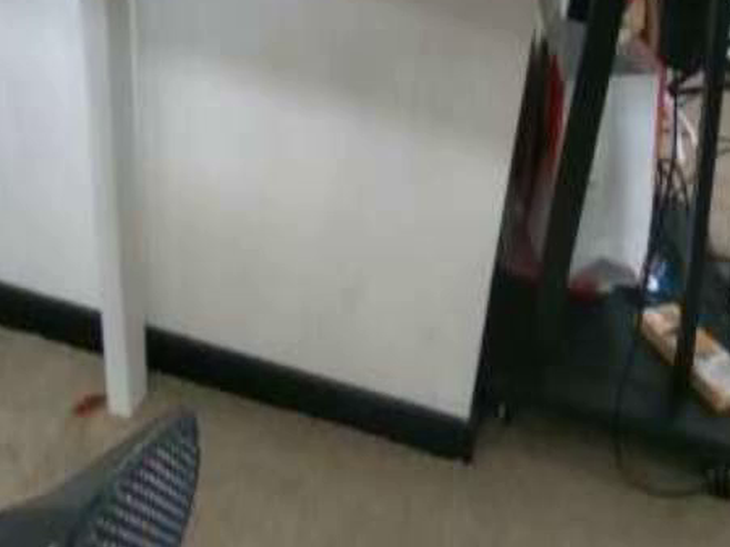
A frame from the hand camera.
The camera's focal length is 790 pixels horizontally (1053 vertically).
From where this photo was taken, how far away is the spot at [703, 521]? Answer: Roughly 97.8 centimeters
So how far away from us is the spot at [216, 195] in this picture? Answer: Roughly 95.6 centimeters
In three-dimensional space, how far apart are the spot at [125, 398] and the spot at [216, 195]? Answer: Roughly 21.9 centimeters
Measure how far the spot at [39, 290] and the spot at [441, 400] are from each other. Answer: Roughly 52.9 centimeters
